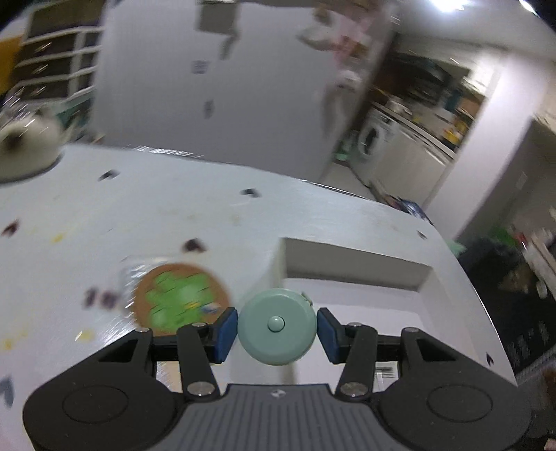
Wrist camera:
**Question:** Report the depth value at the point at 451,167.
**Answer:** 1506 mm

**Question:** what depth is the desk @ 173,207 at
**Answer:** 350 mm

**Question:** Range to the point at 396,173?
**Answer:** 2158 mm

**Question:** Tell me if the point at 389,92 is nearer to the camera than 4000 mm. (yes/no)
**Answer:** yes

